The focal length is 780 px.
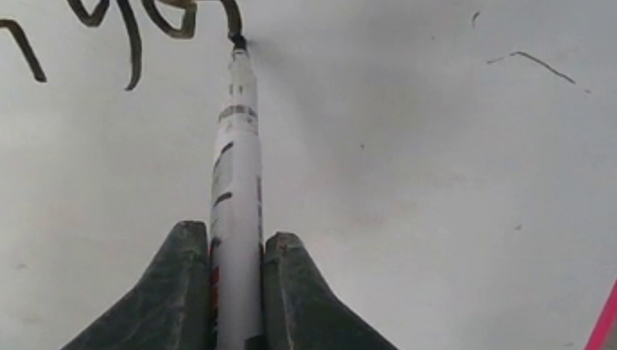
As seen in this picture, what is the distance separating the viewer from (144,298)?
0.106m

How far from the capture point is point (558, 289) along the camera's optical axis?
28.1 cm

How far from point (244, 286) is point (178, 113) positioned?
0.330ft

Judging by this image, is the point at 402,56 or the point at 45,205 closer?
the point at 402,56

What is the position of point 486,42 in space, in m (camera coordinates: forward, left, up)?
(0.180, -0.041, 0.031)

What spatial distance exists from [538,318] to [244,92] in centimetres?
18.1

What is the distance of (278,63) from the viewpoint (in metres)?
0.190

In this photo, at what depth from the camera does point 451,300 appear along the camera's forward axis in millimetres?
295

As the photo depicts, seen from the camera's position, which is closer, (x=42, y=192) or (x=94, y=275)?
(x=42, y=192)

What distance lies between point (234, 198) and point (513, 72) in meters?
0.086

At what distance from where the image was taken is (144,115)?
8.34 inches

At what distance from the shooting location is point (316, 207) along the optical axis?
246 millimetres

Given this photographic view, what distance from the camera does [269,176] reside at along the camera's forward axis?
23.2cm

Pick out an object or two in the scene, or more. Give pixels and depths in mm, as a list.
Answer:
- marker (235, 135): 153 mm
- whiteboard (436, 234): 256 mm

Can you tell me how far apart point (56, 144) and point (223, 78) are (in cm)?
6.3

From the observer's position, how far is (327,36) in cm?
18.2

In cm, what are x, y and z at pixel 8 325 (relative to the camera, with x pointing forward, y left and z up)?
(34.6, 13.7, -6.9)

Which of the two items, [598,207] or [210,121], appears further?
[598,207]
